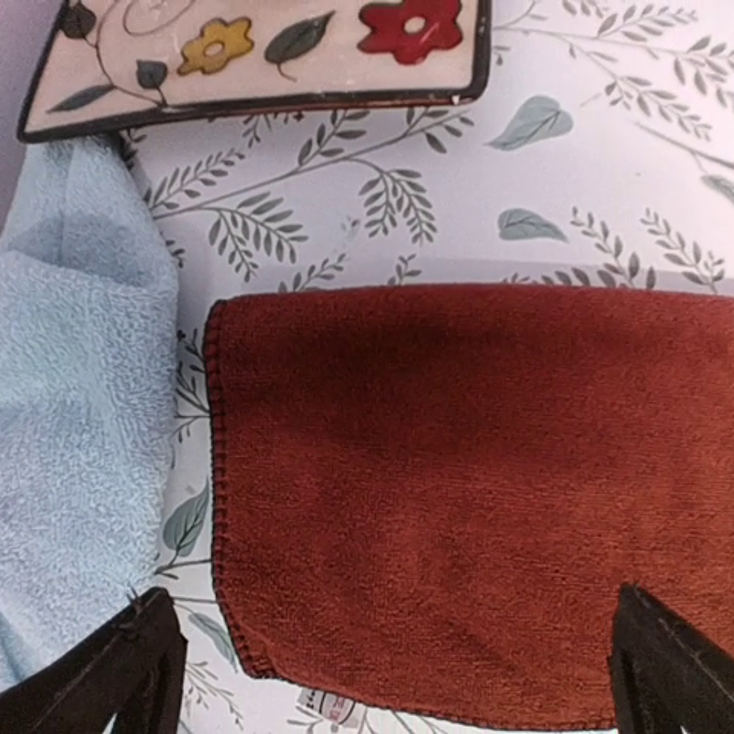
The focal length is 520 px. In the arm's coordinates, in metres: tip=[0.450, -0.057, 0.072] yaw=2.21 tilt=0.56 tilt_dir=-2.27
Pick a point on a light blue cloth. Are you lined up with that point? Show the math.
Light blue cloth: pixel (43, 416)
Going straight down, the gripper lands at: (426, 545)
Gap right in the picture ≈ -0.136 m
Gap up in the picture ≈ 0.039 m
Picture right, in the arm's axes = (cos(yaw), sin(yaw)) = (cos(2.21), sin(2.21)) = (-0.597, 0.803)
Picture up, in the arm's axes = (-sin(yaw), cos(yaw)) = (-0.803, -0.597)
Move = gap right · picture right + gap up · picture up = -0.136 · (-0.597, 0.803) + 0.039 · (-0.803, -0.597) = (0.050, -0.132) m
New position = tip + move = (0.450, -0.057) + (0.050, -0.132) = (0.500, -0.189) m
Distance to move = √(0.050² + (-0.132)²) = 0.141 m
Lined up (within 0.02 m)? 0.141 ≥ 0.02, so no
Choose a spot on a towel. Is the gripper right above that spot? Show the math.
Towel: pixel (451, 465)
Going straight down, the gripper lands at: (426, 545)
Gap right in the picture ≈ 0.008 m
Gap up in the picture ≈ 0.025 m
Picture right, in the arm's axes = (cos(yaw), sin(yaw)) = (cos(2.21), sin(2.21)) = (-0.597, 0.803)
Picture up, in the arm's axes = (-sin(yaw), cos(yaw)) = (-0.803, -0.597)
Move = gap right · picture right + gap up · picture up = 0.008 · (-0.597, 0.803) + 0.025 · (-0.803, -0.597) = (-0.025, -0.009) m
New position = tip + move = (0.450, -0.057) + (-0.025, -0.009) = (0.425, -0.066) m
Distance to move = √((-0.025)² + (-0.009)²) = 0.027 m
Lined up (within 0.02 m)? 0.027 ≥ 0.02, so no
